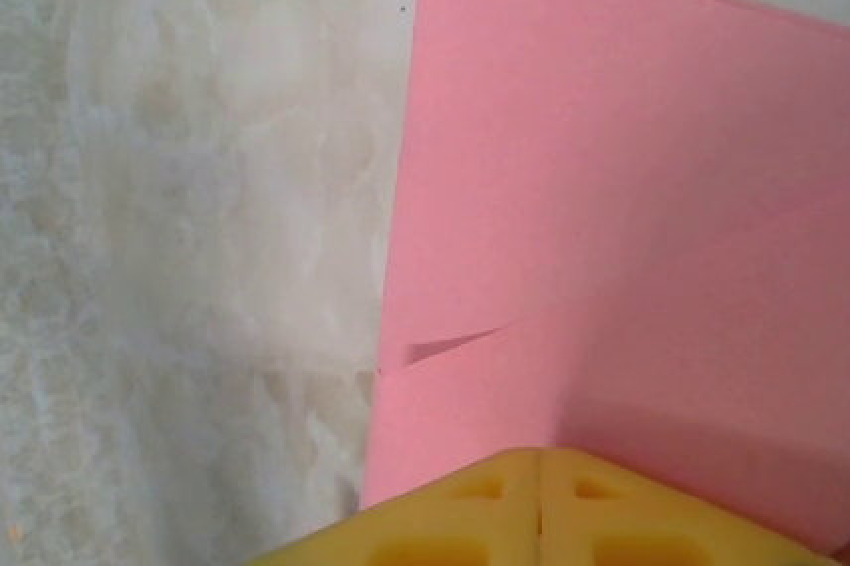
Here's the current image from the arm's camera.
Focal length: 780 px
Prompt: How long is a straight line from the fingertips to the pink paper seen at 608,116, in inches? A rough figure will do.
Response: 2

